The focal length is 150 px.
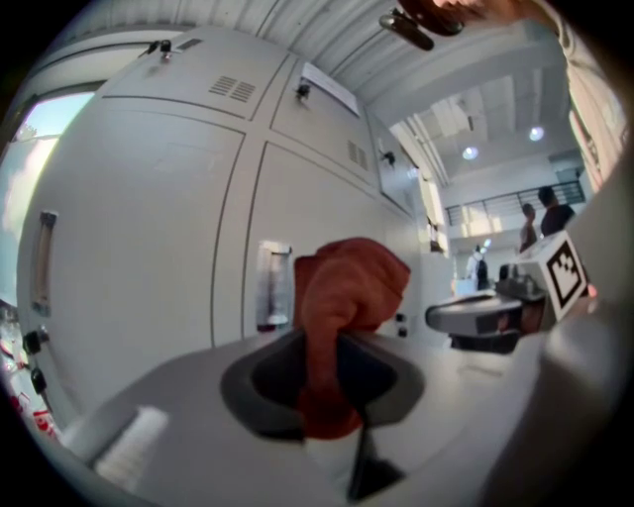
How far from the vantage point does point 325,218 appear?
0.740 ft

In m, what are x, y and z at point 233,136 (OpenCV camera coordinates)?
(-0.109, -0.152, 0.147)

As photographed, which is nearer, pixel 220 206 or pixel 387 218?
pixel 220 206

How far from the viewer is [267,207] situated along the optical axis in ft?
0.562

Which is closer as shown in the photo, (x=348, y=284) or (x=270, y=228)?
(x=348, y=284)

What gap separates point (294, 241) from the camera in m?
0.189

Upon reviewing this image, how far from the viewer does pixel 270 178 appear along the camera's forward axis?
0.176 meters

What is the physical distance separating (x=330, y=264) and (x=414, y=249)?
48.1 cm

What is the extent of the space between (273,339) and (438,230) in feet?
18.531

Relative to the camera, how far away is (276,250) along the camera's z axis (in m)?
0.174

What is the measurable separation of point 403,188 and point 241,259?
563mm

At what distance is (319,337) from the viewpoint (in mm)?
88

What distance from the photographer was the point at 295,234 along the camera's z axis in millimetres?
192

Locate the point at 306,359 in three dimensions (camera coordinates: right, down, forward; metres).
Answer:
(-0.008, 0.072, 0.088)

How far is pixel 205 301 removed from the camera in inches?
4.78

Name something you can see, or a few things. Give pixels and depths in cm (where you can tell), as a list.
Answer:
- clear rectangular handle (273, 288)
- crumpled rust-red cloth (347, 288): 10.1 cm
- smooth pale-grey metal locker doors (149, 229)

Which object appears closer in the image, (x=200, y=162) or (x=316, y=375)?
(x=316, y=375)

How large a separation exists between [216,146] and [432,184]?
6298mm
